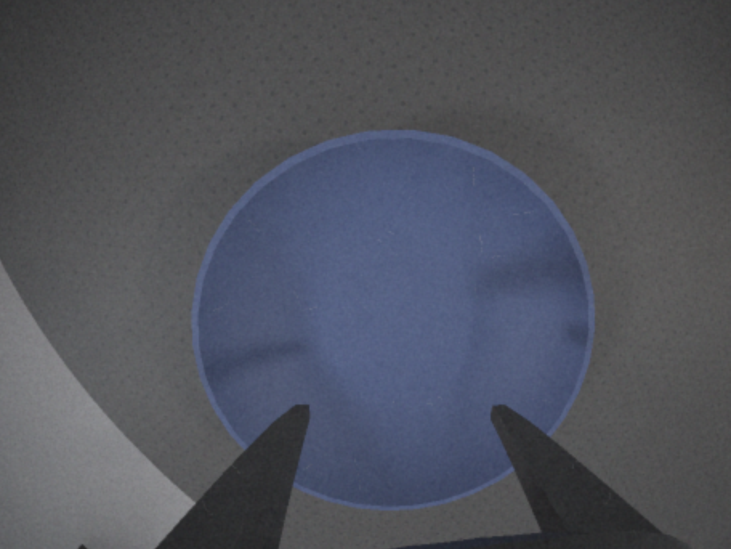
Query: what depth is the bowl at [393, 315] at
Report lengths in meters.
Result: 0.168
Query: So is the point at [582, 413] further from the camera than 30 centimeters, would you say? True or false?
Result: false
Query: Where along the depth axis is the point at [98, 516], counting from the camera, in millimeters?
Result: 1152
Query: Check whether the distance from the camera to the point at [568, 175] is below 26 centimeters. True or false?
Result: true
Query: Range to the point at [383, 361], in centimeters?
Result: 17.3
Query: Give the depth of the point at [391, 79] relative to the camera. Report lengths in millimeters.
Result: 150
